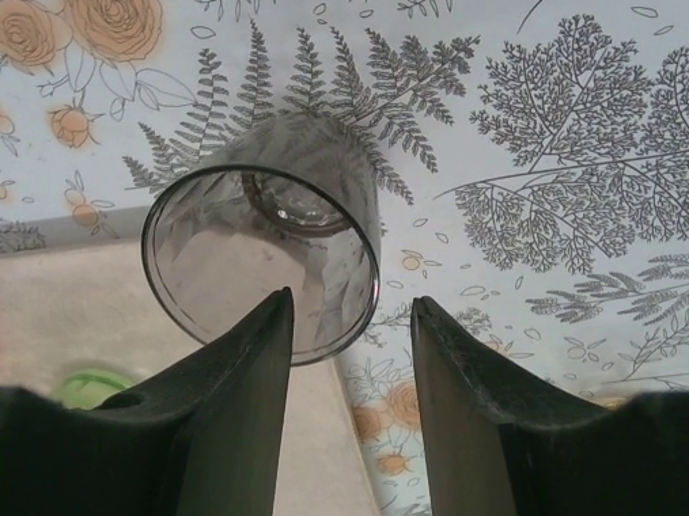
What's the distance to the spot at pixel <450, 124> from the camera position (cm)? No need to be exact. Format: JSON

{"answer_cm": 21}

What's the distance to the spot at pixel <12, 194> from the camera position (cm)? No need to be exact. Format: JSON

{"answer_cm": 26}

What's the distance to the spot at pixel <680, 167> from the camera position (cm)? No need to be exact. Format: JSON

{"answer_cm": 20}

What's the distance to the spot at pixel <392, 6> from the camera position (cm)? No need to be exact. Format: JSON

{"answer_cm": 19}

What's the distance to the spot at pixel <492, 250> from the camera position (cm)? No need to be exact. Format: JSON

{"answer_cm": 23}

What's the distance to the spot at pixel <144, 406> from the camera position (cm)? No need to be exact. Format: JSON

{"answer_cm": 7}

